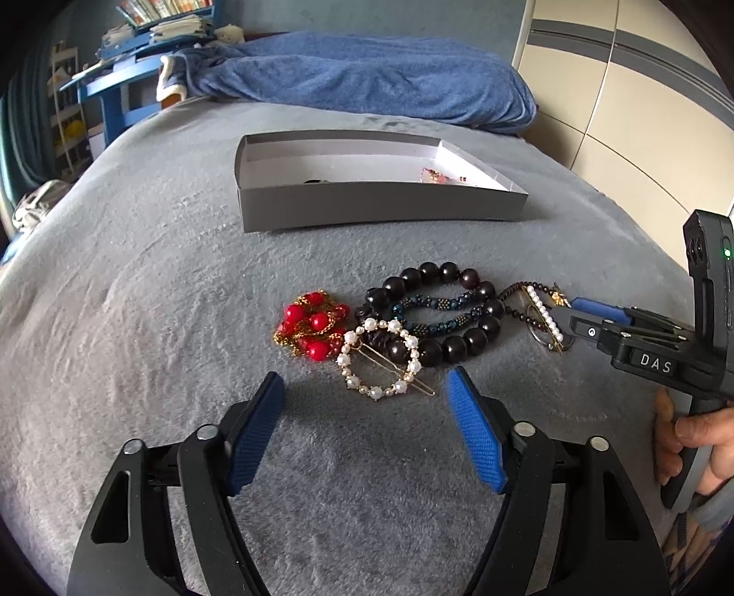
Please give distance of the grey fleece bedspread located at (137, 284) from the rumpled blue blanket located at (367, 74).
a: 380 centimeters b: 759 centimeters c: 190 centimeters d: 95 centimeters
d
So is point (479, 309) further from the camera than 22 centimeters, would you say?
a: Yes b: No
b
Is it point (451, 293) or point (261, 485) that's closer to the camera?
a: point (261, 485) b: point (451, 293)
a
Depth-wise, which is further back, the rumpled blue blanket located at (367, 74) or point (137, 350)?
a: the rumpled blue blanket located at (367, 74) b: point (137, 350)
a
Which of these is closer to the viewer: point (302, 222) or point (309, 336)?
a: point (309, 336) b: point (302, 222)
a
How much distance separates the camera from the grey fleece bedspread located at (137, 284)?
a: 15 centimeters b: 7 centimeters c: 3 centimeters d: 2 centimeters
a
